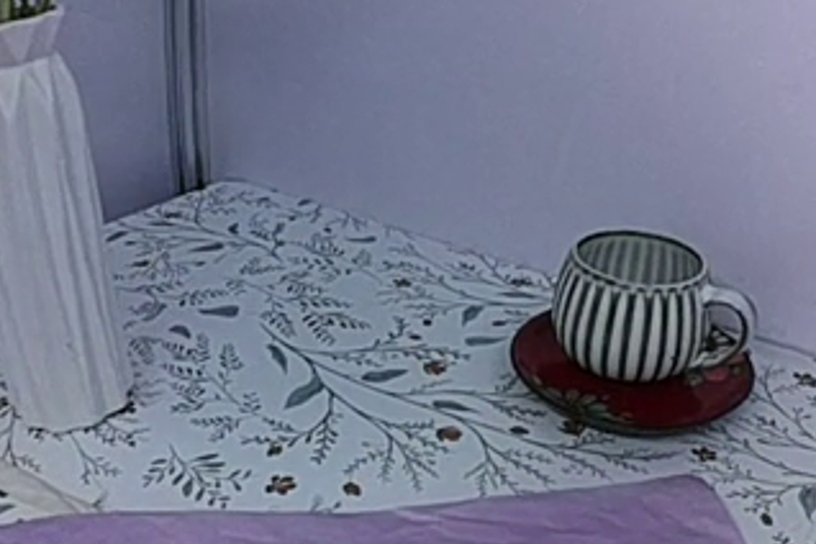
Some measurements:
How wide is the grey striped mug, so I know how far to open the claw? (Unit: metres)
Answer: About 0.124 metres
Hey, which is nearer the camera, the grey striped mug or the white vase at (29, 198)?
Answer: The white vase
